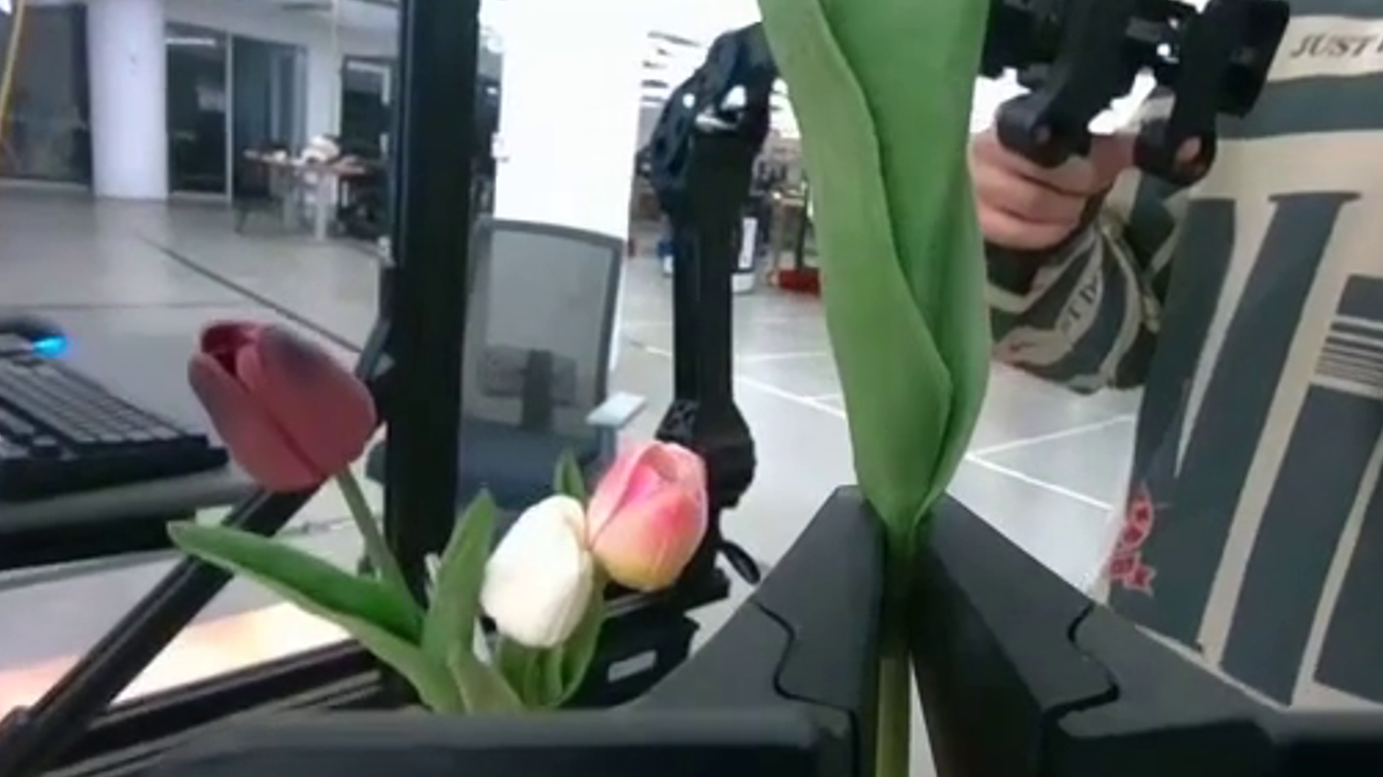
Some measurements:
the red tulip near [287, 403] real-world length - 1.9 in
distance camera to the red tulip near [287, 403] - 8.9 in
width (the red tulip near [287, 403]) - 1.3 in
